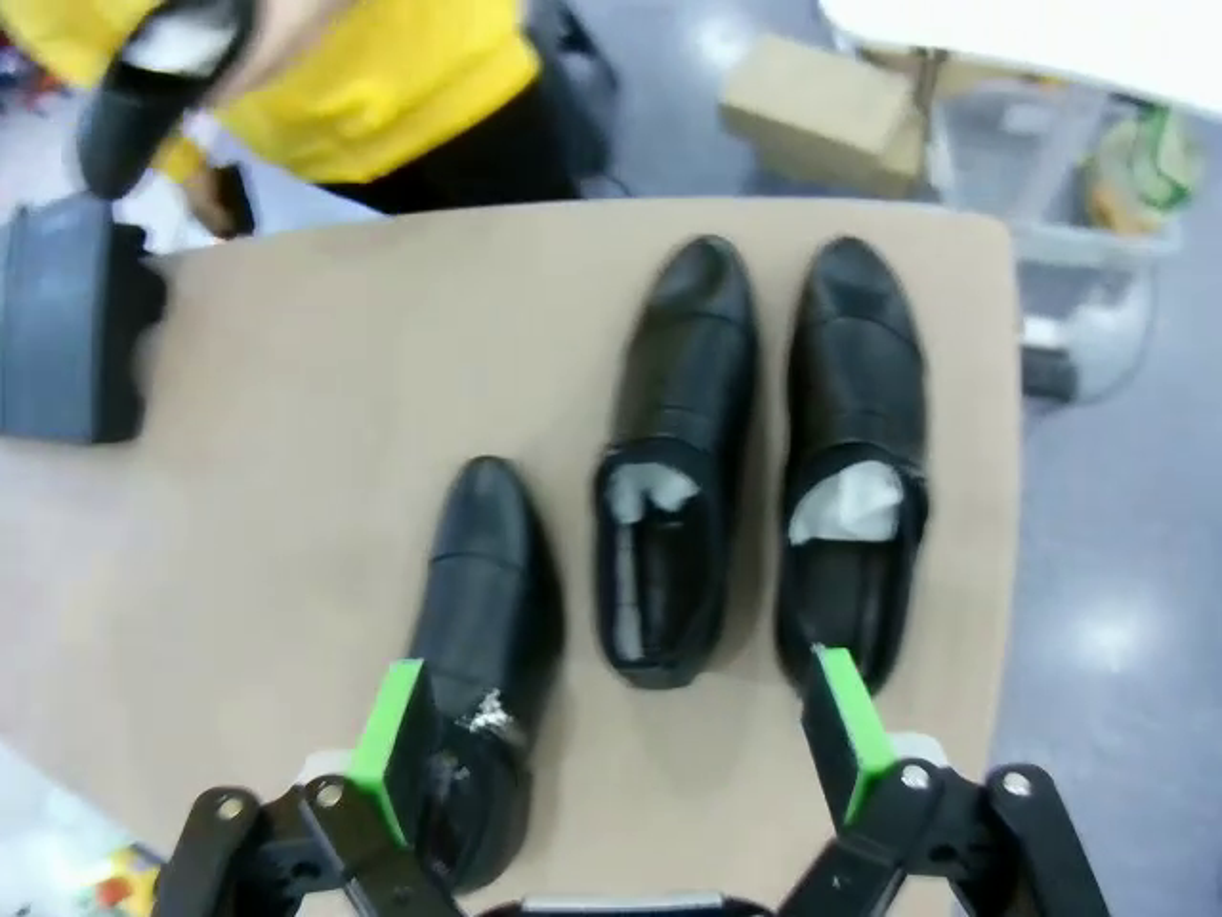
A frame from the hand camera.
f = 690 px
The breadth of the shoe at (673, 459) is about 7.2 centimetres.
